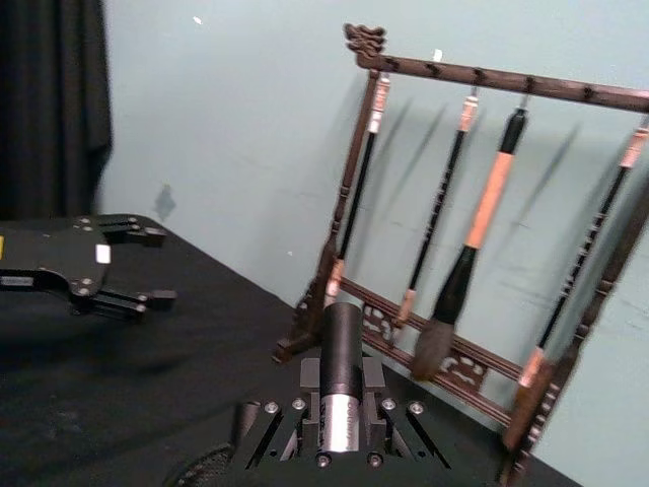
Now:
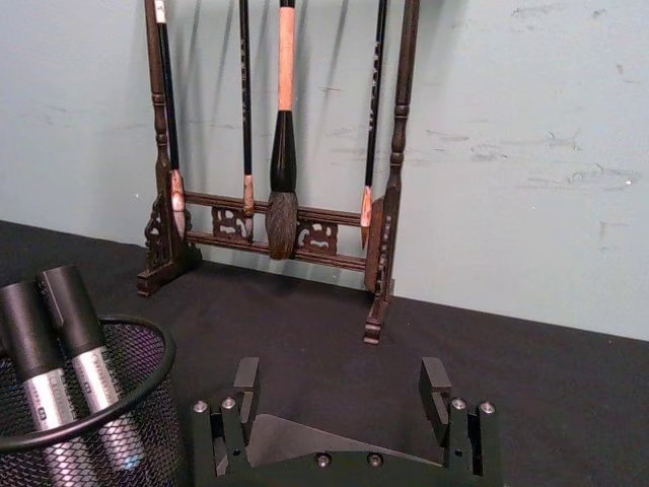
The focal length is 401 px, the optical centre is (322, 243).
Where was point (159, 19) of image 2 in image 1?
[371, 129]
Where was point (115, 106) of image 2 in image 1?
[297, 172]
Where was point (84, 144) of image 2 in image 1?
[260, 195]
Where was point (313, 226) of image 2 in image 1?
[462, 359]
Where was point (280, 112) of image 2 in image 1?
[466, 247]
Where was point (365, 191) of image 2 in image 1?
[535, 351]
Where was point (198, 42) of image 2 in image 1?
[394, 140]
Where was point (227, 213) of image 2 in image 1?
[376, 312]
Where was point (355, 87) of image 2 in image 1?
[549, 231]
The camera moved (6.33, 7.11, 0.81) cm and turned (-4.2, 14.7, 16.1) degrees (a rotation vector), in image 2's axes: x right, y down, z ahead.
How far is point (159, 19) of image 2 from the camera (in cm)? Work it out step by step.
Match in image 1: (371, 129)
Lens distortion: small
Corrected for the turn = (371, 129) rotated by (4.2, -14.7, -16.1) degrees = (230, 100)
Shift in y = 100 - 19 = 81 px
Pixels from centre = 100 - 243 = -143 px
Depth = (focal length × move down - pixels from centre × move ahead) / shift = (401 × 7.11 - (-143) × 0.81) / 81 = (2851.11 - (-115.83)) / 81 = 2966.94 / 81 = 36.6 cm
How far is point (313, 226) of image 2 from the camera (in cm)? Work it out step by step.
Match in image 1: (462, 359)
Lens distortion: small
Corrected for the turn = (462, 359) rotated by (4.2, -14.7, -16.1) degrees = (374, 296)
Shift in y = 296 - 226 = 70 px
Pixels from centre = 296 - 243 = 53 px
Depth = (focal length × move down - pixels from centre × move ahead) / shift = (401 × 7.11 - 53 × 0.81) / 70 = (2851.11 - 42.93) / 70 = 2808.18 / 70 = 40.1 cm
